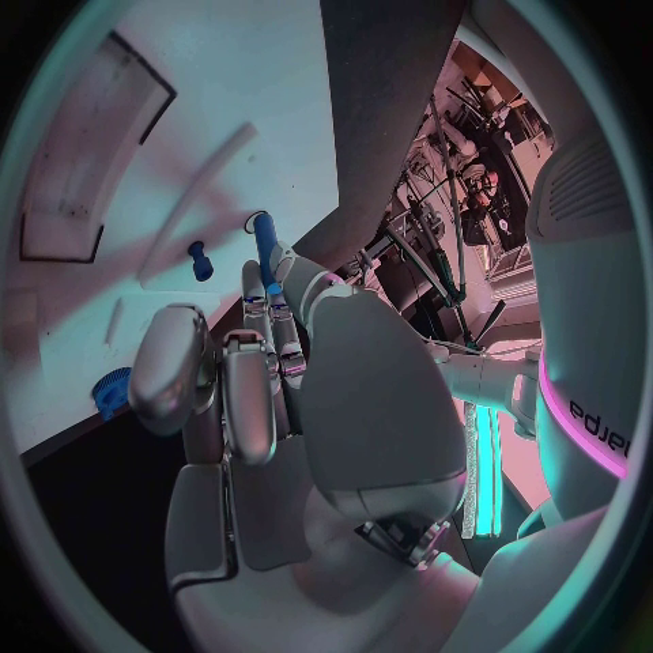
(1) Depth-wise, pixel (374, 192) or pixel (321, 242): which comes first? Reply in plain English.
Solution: That would be pixel (374, 192).
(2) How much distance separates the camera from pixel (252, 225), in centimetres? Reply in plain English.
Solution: It's roughly 13.6cm from the lens.
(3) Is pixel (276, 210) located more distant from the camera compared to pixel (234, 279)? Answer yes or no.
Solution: No
